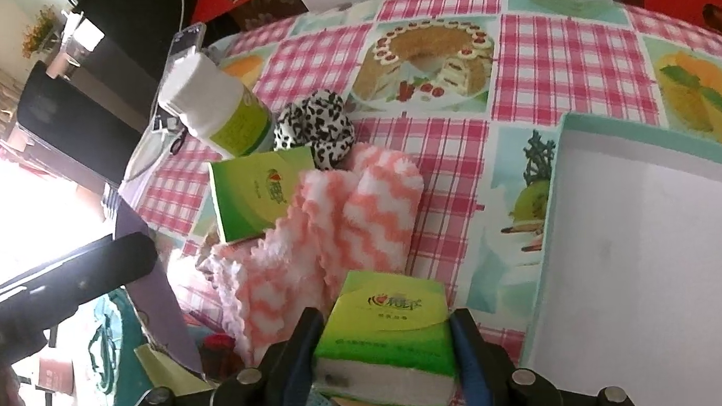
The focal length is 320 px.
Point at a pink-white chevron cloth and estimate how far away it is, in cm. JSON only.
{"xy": [351, 219], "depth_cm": 15.8}
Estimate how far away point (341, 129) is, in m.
0.205
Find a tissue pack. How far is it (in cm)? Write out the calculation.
Location: (383, 349)
Edges: (322, 333), (452, 346)
Size in the image = sqrt((452 - 322)^2 + (346 - 333)^2) = 131 px
Physical size: about 4.3 cm
Depth = focal length * physical size / size in the image = 320 * 4.3 / 131 = 10.5 cm
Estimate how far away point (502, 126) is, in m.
0.186
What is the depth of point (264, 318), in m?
0.155
